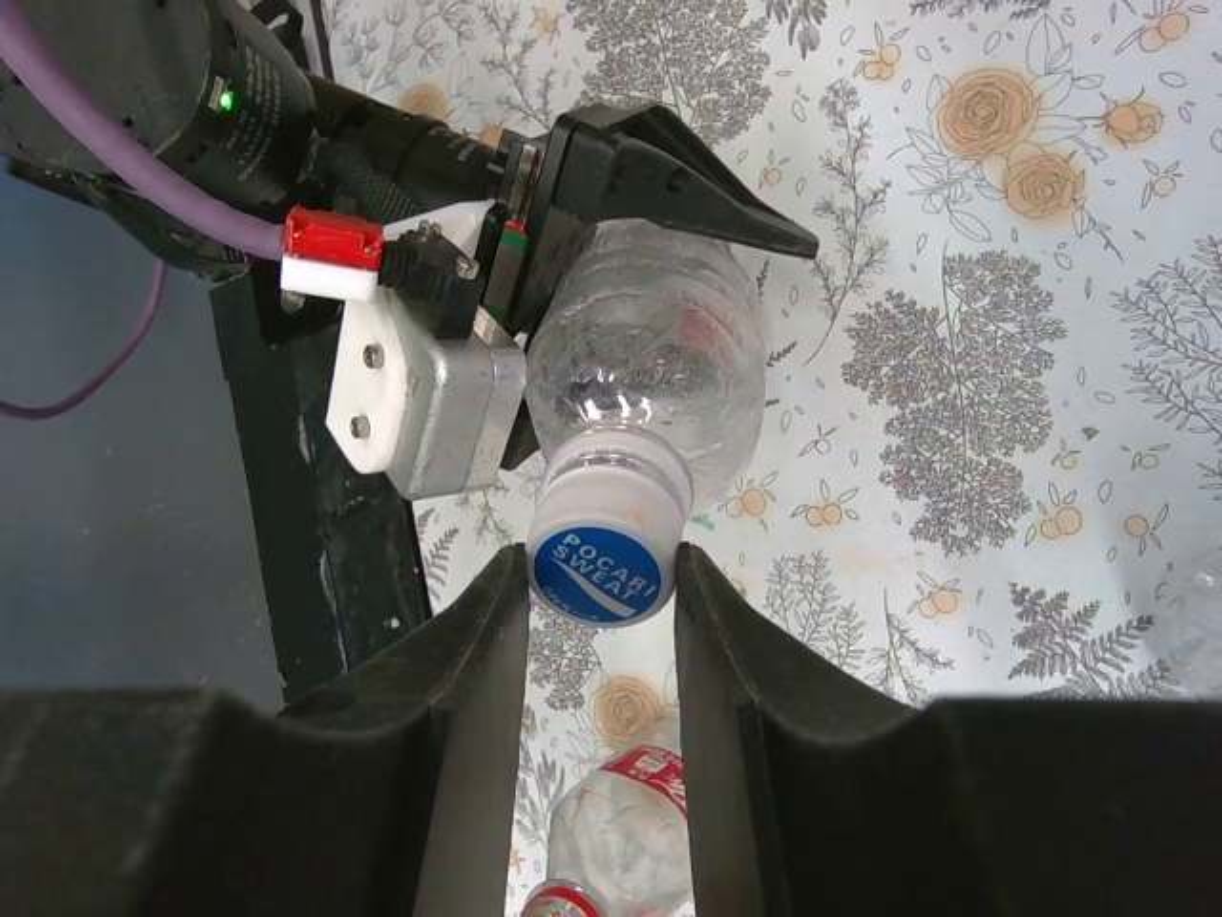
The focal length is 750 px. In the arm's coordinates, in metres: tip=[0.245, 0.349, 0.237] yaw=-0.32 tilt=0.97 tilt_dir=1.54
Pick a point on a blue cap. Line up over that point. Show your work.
Blue cap: pixel (606, 579)
Spot straight below the gripper: (604, 563)
Error right in the image ≈ 0.006 m
Error up in the image ≈ -0.001 m
Image right, in the arm's axes = (cos(yaw), sin(yaw)) = (cos(-0.32), sin(-0.32)) = (0.949, -0.315)
Image up, in the arm's axes = (-sin(yaw), cos(yaw)) = (0.315, 0.949)
Move = error right * image right + error up * image up = 0.006 * (0.949, -0.315) + (-0.001) * (0.315, 0.949) = (0.005, -0.003) m
New position = tip + move = (0.245, 0.349) + (0.005, -0.003) = (0.250, 0.346) m
Distance to move = sqrt(0.005^2 + (-0.003)^2) = 0.006 m
Already lined up (within 0.02 m)? 0.006 < 0.02, so yes
